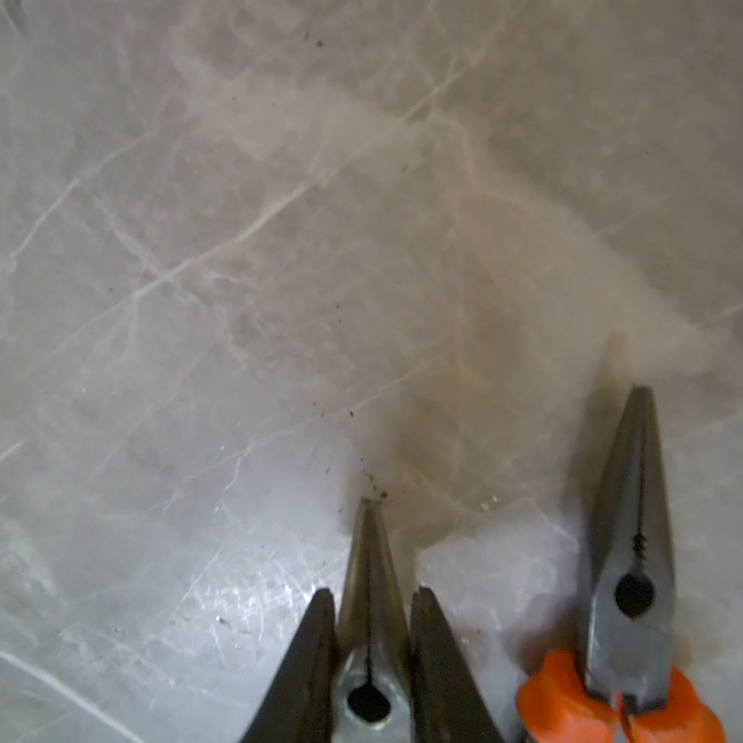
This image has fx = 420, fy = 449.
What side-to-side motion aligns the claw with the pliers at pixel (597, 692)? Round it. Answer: Best guess: 5 centimeters right.
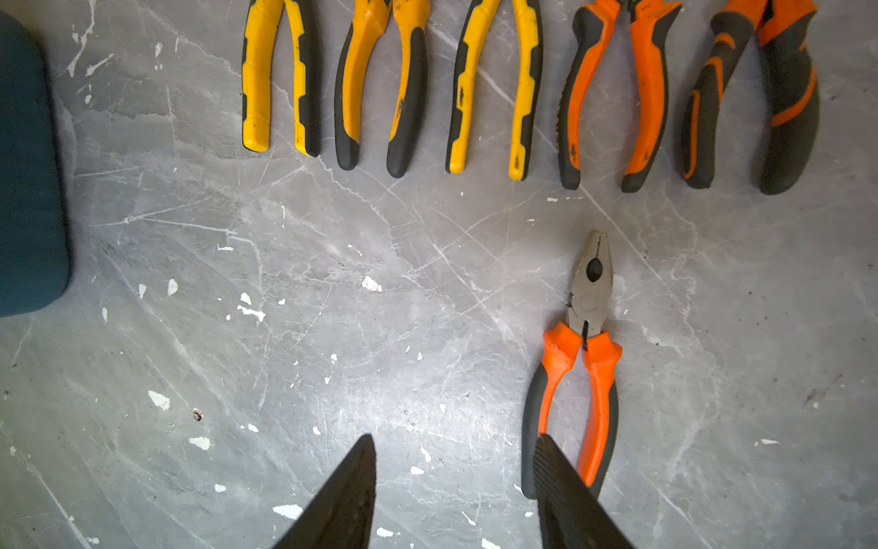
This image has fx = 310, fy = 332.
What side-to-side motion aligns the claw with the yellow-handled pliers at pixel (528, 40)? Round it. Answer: Best guess: 4 centimeters right.
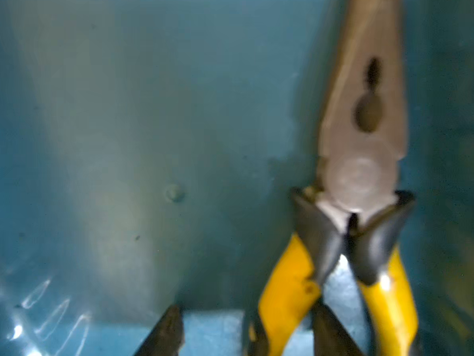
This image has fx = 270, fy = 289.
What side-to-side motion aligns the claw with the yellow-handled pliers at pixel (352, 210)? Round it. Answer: Best guess: 3 centimeters right.
